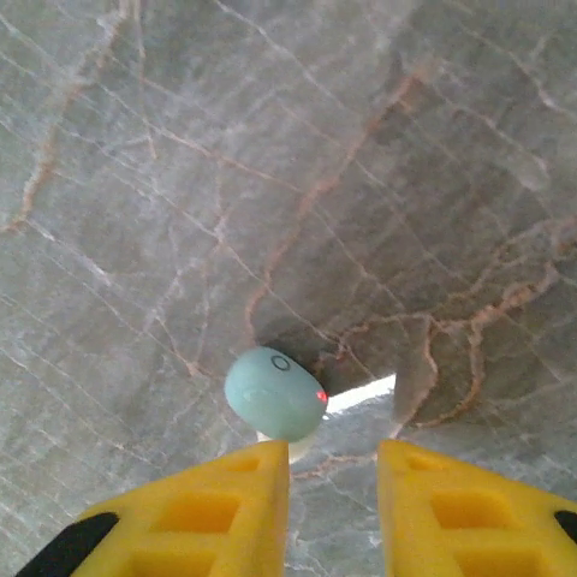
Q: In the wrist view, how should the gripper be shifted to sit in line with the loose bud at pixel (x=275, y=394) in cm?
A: left: 1.2; up: 1.2
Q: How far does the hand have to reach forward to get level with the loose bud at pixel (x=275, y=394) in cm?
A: 0.6
